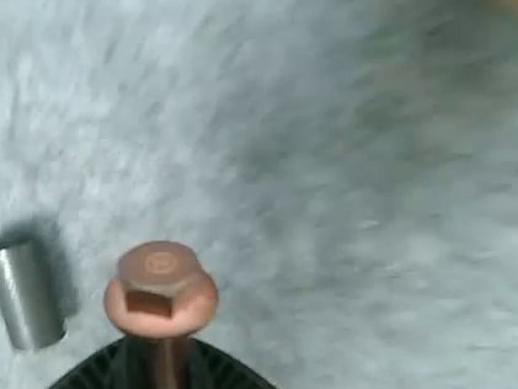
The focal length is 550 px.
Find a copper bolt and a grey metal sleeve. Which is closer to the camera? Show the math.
Copper bolt: at (163, 297), depth ≈ 10.8 cm
Grey metal sleeve: at (17, 266), depth ≈ 16.5 cm
Comparison: 10.8 < 16.5
Closer to the camera: copper bolt
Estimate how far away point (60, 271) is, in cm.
18.2
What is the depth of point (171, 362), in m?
0.120
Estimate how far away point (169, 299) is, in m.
0.108
